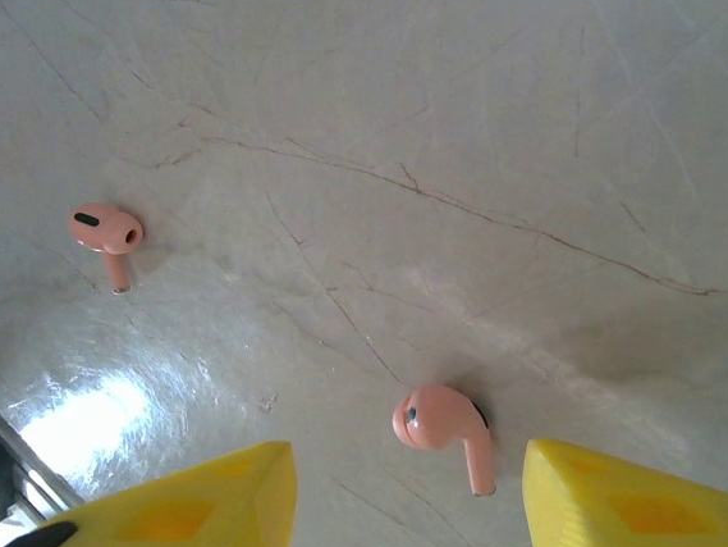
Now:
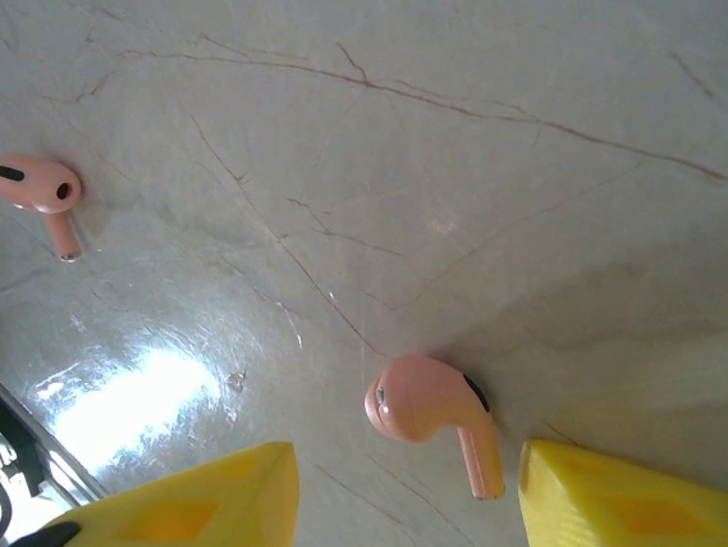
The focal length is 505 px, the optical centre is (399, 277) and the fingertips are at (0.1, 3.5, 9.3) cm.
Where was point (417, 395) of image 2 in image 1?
[440, 413]
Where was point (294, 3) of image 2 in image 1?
[369, 131]
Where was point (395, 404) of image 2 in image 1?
[424, 420]
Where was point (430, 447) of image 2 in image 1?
[439, 456]
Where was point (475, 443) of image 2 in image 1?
[476, 452]
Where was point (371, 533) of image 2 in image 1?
[374, 535]
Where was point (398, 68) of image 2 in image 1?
[442, 185]
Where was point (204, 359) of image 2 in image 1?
[236, 383]
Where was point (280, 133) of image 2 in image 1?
[343, 215]
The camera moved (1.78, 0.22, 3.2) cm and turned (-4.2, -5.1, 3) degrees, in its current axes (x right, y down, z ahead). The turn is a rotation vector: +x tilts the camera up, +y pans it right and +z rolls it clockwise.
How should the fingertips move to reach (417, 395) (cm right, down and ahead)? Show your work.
In image 1: (440, 413)
Lens distortion: small
With the camera's turn undone = (440, 413) rotated by (4.2, 5.1, -3) degrees = (491, 372)
Parallax in x = 491 - 417 = 74 px
Pixels from centre = 491 - 399 = 92 px
Depth = (focal length * move right - pixels from centre * move ahead) / parallax = (505 * 1.78 - 92 * 3.2) / 74 = (898.9 - 294.4) / 74 = 604.5 / 74 = 8.2 cm
Right of the camera = (x - centre x) * depth / focal length = (417 - 399) * 8.2 / 505 = 0.3 cm
Down from the camera = (y - centre y) * depth / focal length = (395 - 277) * 8.2 / 505 = 1.9 cm
Offset = (right, down, depth) - fingertips = (0.3, 1.9, 8.2) - (0.1, 3.5, 9.3) = (0.2, -1.6, -1.1) cm
Is that point where the fingertips would close? no
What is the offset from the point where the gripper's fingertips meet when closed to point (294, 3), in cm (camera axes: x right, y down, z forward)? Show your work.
In image 1: (369, 131)
Lens distortion: small
With the camera's turn undone = (369, 131) rotated by (4.2, 5.1, -3) degrees = (405, 91)
Parallax in x = 405 - 294 = 111 px
Pixels from centre = 405 - 399 = 6 px
Depth = (focal length * move right - pixels from centre * move ahead) / parallax = (505 * 1.78 - 6 * 3.2) / 111 = (898.9 - 19.2) / 111 = 879.7 / 111 = 7.9 cm
Right of the camera = (x - centre x) * depth / focal length = (294 - 399) * 7.9 / 505 = -1.6 cm
Down from the camera = (y - centre y) * depth / focal length = (3 - 277) * 7.9 / 505 = -4.3 cm
Offset = (right, down, depth) - fingertips = (-1.6, -4.3, 7.9) - (0.1, 3.5, 9.3) = (-1.7, -7.8, -1.4) cm
Is that point where the fingertips would close? no
